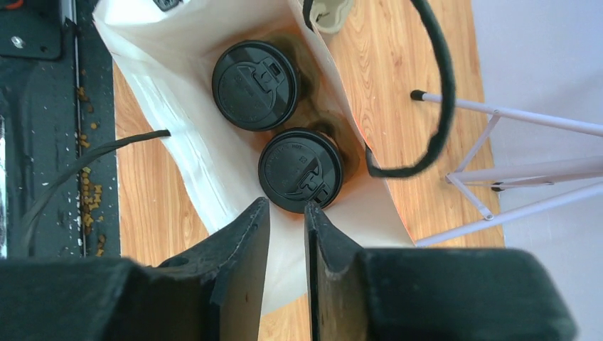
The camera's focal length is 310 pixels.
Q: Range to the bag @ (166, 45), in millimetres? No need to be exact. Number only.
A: 233
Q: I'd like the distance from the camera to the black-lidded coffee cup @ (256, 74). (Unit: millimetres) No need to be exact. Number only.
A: 290
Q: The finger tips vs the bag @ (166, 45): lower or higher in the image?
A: lower
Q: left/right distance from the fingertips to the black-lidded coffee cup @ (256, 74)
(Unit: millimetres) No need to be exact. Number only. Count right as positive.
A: -35
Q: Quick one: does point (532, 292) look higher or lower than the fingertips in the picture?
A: lower
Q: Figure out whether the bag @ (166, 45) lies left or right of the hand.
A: left
